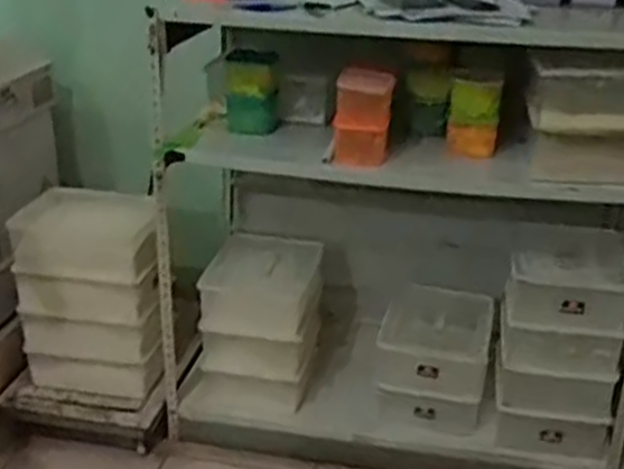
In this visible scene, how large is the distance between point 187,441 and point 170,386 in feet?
0.511

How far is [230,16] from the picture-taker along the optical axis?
201.3cm

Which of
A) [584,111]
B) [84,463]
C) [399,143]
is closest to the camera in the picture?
[584,111]

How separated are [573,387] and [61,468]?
1314 mm

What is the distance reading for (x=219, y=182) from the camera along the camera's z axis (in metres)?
2.233

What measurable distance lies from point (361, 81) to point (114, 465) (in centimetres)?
118.6

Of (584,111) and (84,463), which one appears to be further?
(84,463)

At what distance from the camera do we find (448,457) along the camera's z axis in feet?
6.872

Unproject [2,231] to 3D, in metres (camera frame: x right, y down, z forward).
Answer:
(-0.778, -0.007, 2.096)

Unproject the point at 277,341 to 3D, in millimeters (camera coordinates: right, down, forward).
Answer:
(-87, 268, 2081)

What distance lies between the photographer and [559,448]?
2057mm

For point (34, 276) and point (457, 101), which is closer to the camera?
point (457, 101)

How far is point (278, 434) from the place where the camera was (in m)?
2.146

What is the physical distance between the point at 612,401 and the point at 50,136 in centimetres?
168.3

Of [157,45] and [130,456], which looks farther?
[130,456]

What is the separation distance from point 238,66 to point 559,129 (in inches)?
30.71

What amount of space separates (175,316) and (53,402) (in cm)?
41.2

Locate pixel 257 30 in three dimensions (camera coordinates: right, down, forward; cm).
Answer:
(-12.8, -47.5, 194.2)

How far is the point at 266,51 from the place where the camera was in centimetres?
195.2

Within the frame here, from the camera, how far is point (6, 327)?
2.166m

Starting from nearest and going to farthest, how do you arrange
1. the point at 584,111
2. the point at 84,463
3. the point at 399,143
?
the point at 584,111
the point at 399,143
the point at 84,463

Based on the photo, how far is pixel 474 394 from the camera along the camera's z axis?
6.768ft

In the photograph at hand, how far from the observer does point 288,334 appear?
82.12 inches
